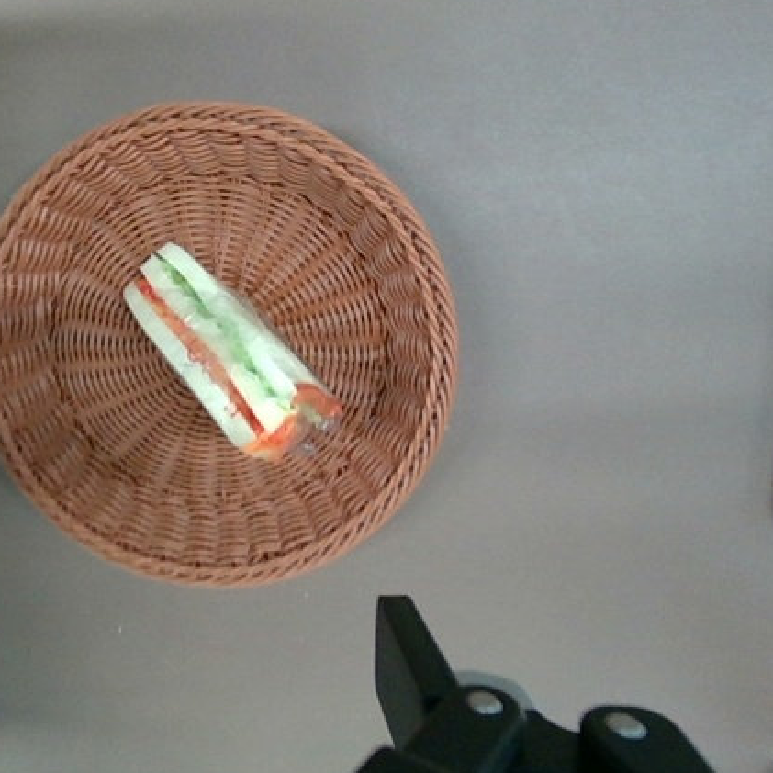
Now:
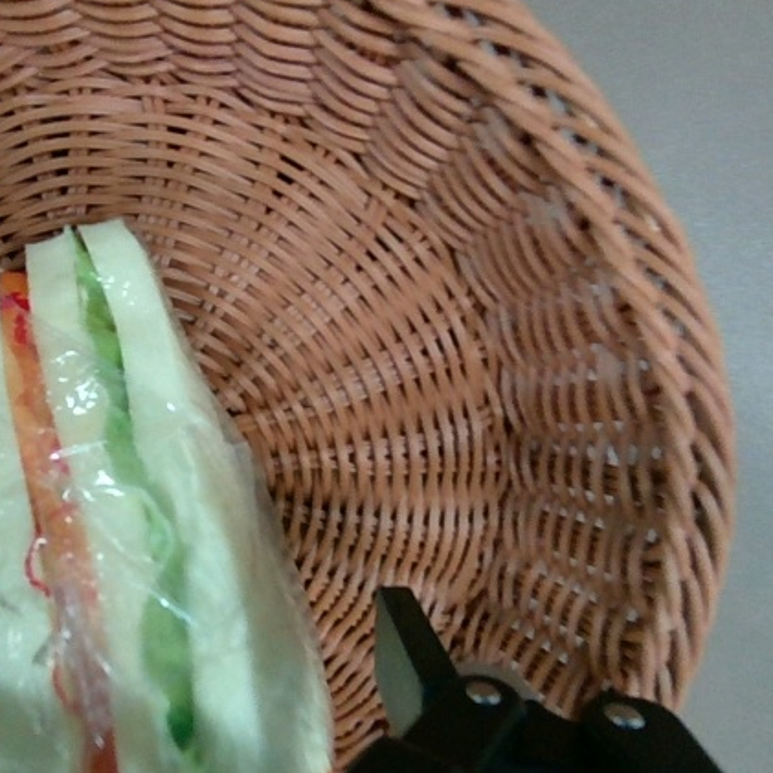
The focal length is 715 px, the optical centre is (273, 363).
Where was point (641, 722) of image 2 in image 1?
on the gripper
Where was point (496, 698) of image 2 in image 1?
on the gripper
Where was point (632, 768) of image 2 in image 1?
on the gripper
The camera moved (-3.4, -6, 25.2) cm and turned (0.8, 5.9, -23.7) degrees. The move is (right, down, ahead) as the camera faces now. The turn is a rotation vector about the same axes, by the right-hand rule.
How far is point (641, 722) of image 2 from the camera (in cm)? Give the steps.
In image 1: it moves with the camera, so can't triangulate
Depth ~ 9.8 cm
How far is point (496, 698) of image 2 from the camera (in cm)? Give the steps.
In image 1: it moves with the camera, so can't triangulate
Depth ~ 10.5 cm
